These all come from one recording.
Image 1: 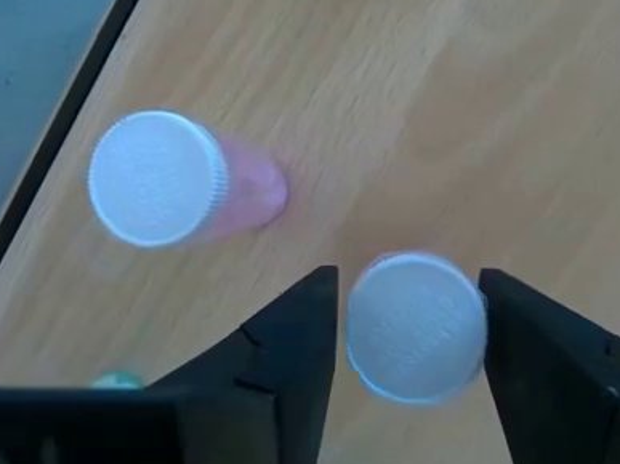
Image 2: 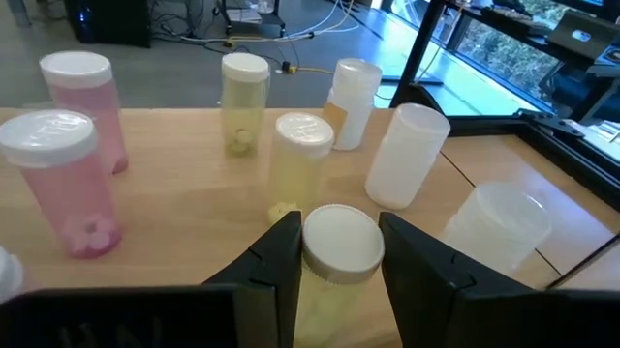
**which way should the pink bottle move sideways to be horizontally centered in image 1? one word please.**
left

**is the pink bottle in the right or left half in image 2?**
left

